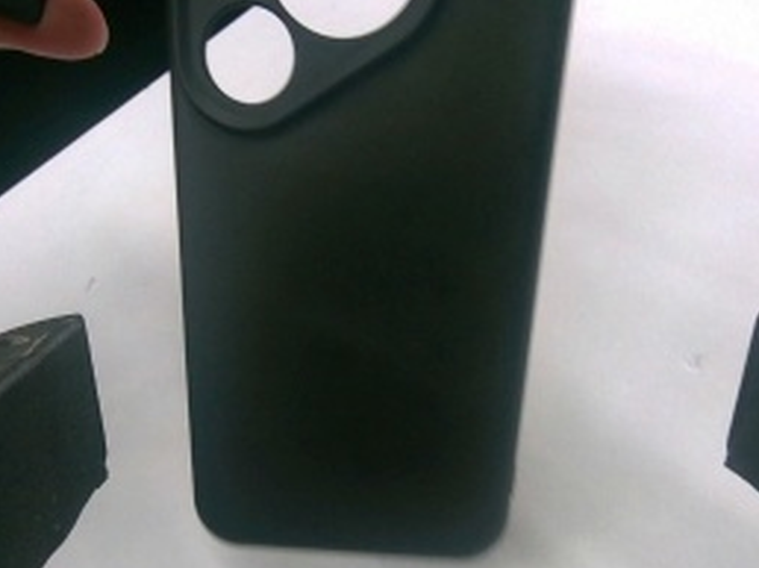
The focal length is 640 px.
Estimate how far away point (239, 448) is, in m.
0.162
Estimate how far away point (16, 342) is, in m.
0.079
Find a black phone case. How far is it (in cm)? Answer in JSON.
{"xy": [363, 183], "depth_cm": 13.5}
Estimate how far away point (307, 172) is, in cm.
13.4
